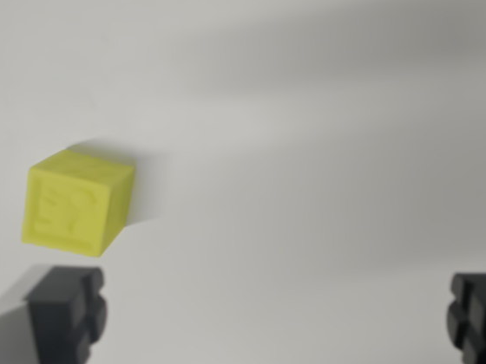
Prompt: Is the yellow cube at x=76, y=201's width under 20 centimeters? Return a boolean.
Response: true

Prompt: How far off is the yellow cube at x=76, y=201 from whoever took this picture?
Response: 0.298 meters

